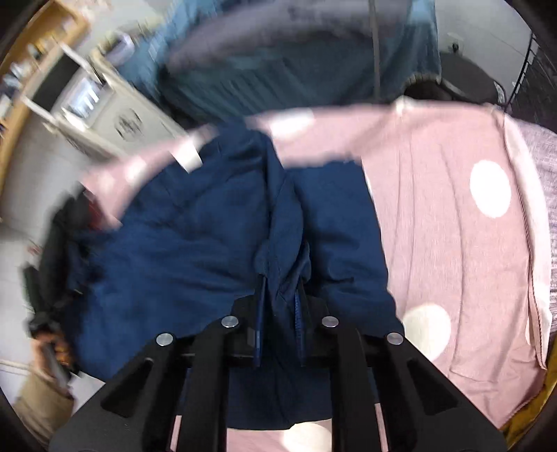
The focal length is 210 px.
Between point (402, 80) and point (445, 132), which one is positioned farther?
point (402, 80)

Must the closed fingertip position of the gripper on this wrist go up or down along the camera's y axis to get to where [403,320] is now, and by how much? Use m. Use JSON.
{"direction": "down", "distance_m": 0.064}

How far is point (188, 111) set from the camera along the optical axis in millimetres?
1299

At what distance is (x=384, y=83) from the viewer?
492 mm

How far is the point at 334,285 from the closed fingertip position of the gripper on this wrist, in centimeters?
6.2

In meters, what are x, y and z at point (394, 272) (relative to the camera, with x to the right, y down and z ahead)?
(0.126, 0.051, 0.203)

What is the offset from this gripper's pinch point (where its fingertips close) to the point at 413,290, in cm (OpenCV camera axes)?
(14.2, 3.3, 5.9)

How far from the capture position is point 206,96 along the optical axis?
1.01 metres

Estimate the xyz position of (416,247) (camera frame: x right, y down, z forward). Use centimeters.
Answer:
(15.2, 2.4, 19.9)

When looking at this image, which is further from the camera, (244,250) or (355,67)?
(355,67)

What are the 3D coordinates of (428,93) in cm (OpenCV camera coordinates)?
(52.5, -46.1, 50.2)

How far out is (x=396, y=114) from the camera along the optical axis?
0.24m

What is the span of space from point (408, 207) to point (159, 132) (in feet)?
4.28

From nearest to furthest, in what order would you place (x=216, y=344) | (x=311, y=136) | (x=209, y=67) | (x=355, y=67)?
(x=216, y=344) → (x=311, y=136) → (x=355, y=67) → (x=209, y=67)

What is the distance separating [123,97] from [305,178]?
1166mm

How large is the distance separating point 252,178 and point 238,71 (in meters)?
0.73

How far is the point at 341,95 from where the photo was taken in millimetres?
594

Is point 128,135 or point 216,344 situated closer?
point 216,344

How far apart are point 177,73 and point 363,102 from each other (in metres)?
0.98

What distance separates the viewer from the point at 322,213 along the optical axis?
19.7 cm

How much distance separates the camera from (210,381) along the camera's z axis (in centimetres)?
5.1

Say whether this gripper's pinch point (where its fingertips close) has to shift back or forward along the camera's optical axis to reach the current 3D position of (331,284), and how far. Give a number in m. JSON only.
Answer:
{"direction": "forward", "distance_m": 0.041}

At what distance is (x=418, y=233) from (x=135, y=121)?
1.30 m

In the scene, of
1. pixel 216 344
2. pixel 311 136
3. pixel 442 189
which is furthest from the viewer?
pixel 311 136

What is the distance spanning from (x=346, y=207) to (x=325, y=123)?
0.531 feet

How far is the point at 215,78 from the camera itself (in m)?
0.81

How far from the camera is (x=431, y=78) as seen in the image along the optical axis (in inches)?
17.59
